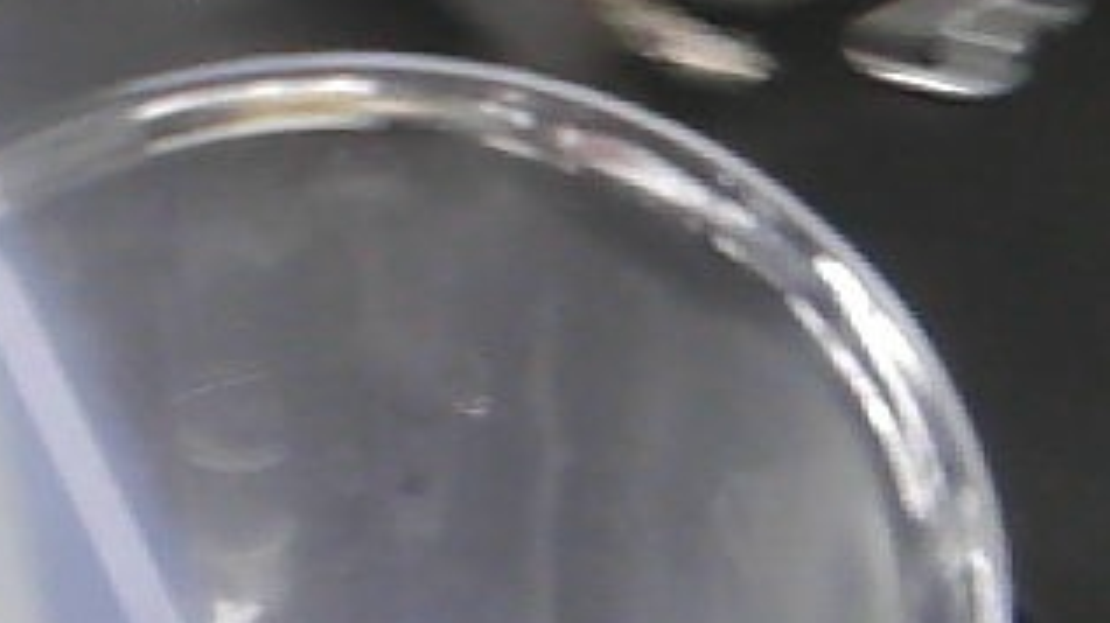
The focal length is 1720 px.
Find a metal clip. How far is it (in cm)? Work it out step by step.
Position in the image: (957, 36)
Edge pixels: (845, 35), (1052, 35)
Apparent size = 1052 - 845 = 207 px
True size ~ 8.2 cm
Distance from the camera = focal length * true size / apparent size = 1720 * 8.2 / 207 = 68.1 cm
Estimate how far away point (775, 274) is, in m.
0.109
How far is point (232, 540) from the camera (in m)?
0.132
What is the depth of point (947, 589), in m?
0.090
